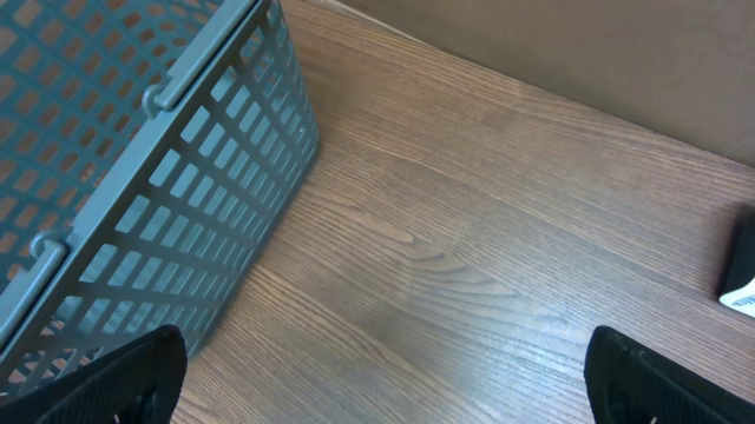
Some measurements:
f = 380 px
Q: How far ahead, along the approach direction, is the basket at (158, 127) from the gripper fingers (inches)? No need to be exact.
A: ~6 inches
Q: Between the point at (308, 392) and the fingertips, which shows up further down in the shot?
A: The point at (308, 392)
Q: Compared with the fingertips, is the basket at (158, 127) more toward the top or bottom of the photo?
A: Top
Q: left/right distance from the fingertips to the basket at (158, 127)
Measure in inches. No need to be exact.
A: Left: 5 inches
